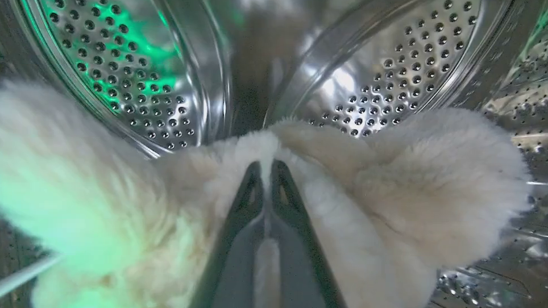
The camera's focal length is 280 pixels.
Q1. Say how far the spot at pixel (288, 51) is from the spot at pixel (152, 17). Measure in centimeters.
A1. 15.2 cm

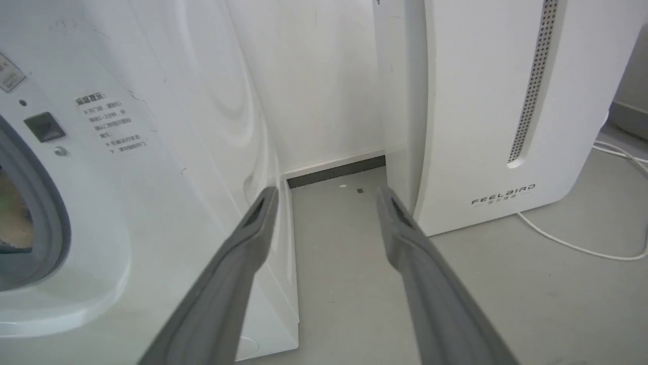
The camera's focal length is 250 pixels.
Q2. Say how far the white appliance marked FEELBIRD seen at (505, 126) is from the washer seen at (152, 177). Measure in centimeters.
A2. 50.9 cm

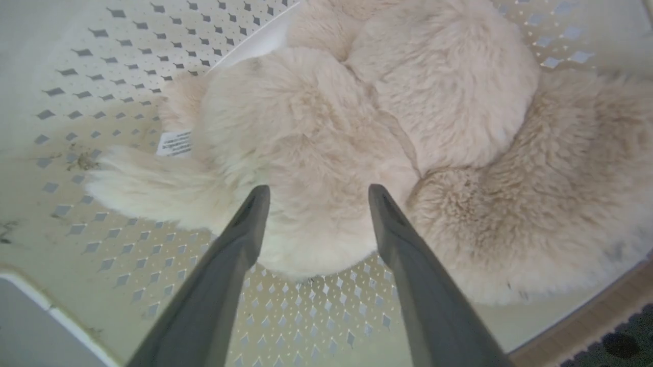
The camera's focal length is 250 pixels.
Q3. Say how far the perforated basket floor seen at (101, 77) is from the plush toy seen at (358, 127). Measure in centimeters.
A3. 14.1 cm

